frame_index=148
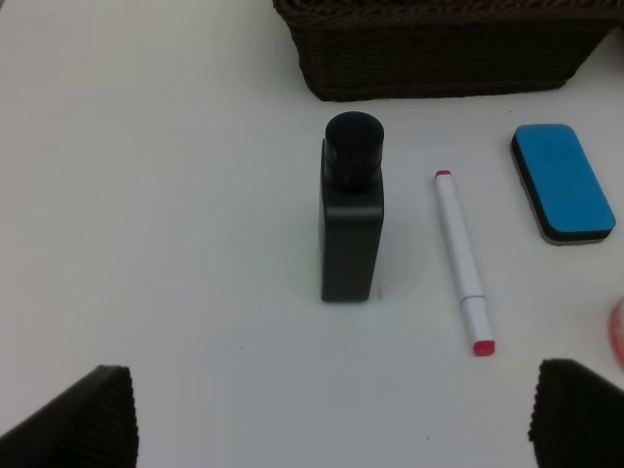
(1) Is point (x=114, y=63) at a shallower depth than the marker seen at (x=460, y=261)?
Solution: no
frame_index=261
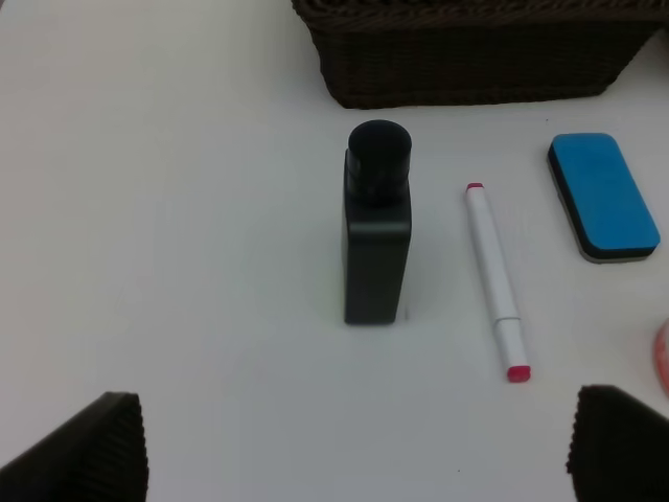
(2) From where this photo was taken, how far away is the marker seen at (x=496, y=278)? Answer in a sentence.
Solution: The marker seen at (x=496, y=278) has a depth from the camera of 16.6 inches.
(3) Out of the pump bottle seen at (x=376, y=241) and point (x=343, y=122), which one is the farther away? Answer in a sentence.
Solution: As for the pump bottle seen at (x=376, y=241) and point (x=343, y=122), the farther away is point (x=343, y=122).
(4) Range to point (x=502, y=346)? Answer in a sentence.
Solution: By my estimate, point (x=502, y=346) is 15.7 inches from the camera.
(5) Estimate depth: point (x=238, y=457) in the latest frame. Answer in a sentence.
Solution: From the lens, point (x=238, y=457) in the latest frame is about 14.3 inches away.
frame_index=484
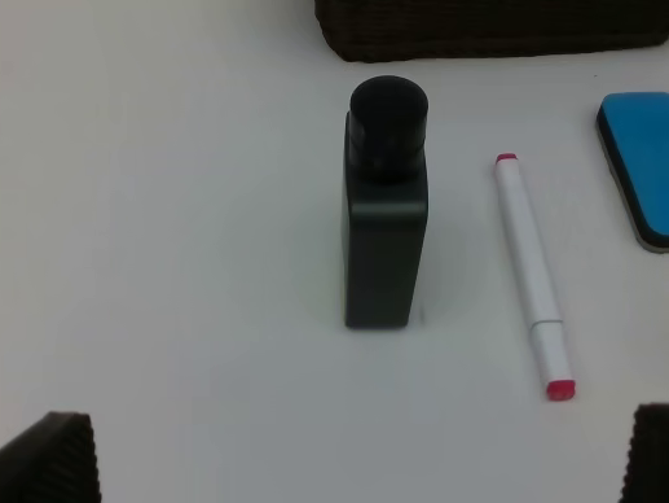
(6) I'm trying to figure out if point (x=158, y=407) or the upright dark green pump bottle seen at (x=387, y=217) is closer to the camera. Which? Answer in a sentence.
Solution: Of point (x=158, y=407) and the upright dark green pump bottle seen at (x=387, y=217), the lower depth value goes to the upright dark green pump bottle seen at (x=387, y=217).
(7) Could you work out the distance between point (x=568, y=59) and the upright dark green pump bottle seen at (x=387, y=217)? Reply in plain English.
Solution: Straight-line distance, point (x=568, y=59) to the upright dark green pump bottle seen at (x=387, y=217): 10.7 inches.
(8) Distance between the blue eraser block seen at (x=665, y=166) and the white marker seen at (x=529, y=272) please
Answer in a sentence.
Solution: A straight line from the blue eraser block seen at (x=665, y=166) to the white marker seen at (x=529, y=272) would be 4.5 inches long.
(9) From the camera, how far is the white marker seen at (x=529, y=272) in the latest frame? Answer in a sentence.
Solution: The white marker seen at (x=529, y=272) in the latest frame sits 16.6 inches from the camera.
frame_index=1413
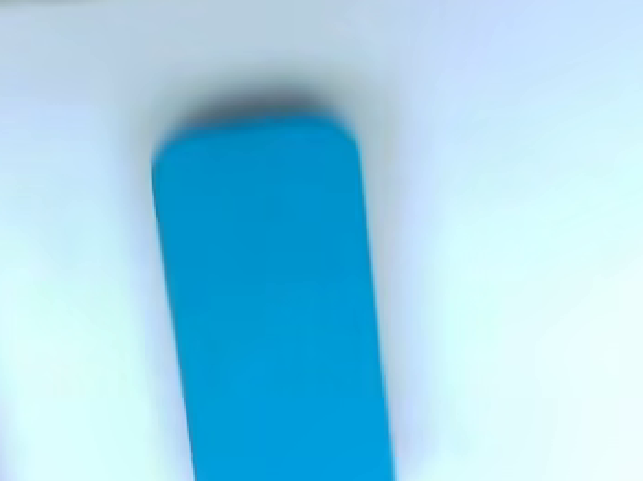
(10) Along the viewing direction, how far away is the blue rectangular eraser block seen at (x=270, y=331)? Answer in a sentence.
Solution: The depth of the blue rectangular eraser block seen at (x=270, y=331) is 10.4 inches.
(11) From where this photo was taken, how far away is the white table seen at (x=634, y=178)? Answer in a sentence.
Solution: The estimated depth of the white table seen at (x=634, y=178) from the camera is 10.8 inches.
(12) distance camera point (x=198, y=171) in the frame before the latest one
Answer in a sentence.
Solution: The camera is separated from point (x=198, y=171) in the frame before the latest one by 18.7 inches.
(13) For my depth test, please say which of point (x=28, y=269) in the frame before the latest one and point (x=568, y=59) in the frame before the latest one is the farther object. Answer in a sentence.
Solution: Of point (x=28, y=269) in the frame before the latest one and point (x=568, y=59) in the frame before the latest one, the one with the larger depth is point (x=568, y=59) in the frame before the latest one.
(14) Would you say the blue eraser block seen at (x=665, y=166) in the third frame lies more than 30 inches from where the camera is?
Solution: no
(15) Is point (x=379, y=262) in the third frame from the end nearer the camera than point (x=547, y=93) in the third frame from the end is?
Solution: yes
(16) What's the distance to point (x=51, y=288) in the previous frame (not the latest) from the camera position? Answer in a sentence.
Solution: The distance from the camera to point (x=51, y=288) in the previous frame (not the latest) comes out to 16.7 inches.
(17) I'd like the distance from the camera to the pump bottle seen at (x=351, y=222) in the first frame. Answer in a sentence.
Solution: The scene depth at the pump bottle seen at (x=351, y=222) in the first frame is 13.1 inches.
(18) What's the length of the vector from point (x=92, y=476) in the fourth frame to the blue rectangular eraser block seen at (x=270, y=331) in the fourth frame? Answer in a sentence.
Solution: The actual distance between point (x=92, y=476) in the fourth frame and the blue rectangular eraser block seen at (x=270, y=331) in the fourth frame is close to 2.6 inches.
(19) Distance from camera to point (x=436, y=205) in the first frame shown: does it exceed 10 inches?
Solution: yes
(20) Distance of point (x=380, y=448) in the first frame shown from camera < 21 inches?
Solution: yes
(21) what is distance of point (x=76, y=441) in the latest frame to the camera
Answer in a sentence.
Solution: Looking through the camera, point (x=76, y=441) in the latest frame is about 11.2 inches away.
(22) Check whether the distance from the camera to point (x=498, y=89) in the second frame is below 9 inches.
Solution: no
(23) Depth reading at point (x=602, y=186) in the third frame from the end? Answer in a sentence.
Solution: Point (x=602, y=186) in the third frame from the end has a depth from the camera of 18.3 inches.
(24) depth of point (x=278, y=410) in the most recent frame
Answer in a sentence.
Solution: Along the camera's viewing axis, point (x=278, y=410) in the most recent frame is 10.6 inches out.
